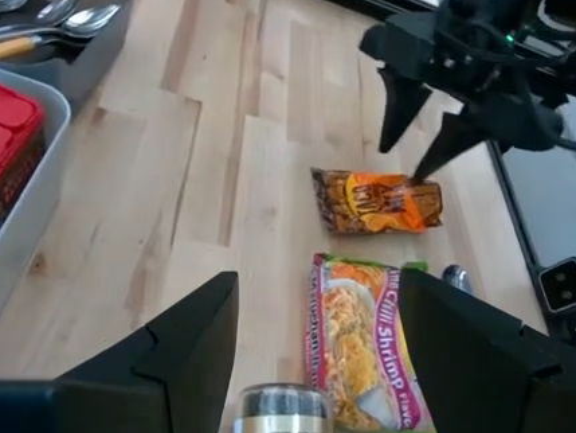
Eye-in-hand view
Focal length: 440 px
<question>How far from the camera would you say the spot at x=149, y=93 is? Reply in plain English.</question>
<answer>Its depth is about 15.9 in.</answer>
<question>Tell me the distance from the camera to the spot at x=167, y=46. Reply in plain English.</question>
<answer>The spot at x=167, y=46 sits about 17.6 in away.</answer>
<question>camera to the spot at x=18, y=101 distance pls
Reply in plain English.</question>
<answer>I'd estimate 9.6 in.</answer>
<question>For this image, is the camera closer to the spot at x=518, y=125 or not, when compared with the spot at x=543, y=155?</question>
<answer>Yes.</answer>
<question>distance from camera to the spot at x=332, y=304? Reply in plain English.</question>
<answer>Depth: 12.3 in.</answer>
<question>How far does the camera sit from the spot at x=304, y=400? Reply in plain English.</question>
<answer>Maybe 9.7 in.</answer>
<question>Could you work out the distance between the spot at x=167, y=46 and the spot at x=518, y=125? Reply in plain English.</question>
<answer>I get 13.4 in.</answer>
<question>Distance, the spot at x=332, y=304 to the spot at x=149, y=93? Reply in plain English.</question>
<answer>My estimate is 10.1 in.</answer>
